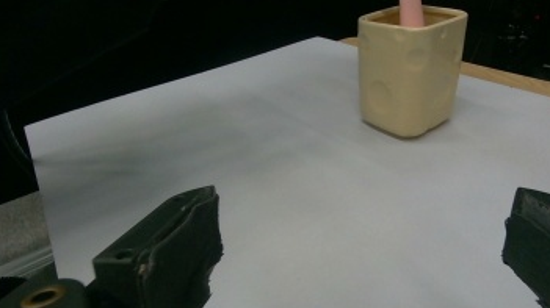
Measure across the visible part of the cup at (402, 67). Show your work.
Physical size ≈ 9.6 cm
Endpoints: (360, 61), (457, 75)
Apparent size = √((457 − 360)² + (75 − 61)²) = 98 px
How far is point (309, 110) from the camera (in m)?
0.421
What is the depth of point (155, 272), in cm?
6.7
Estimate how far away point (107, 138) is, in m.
0.407
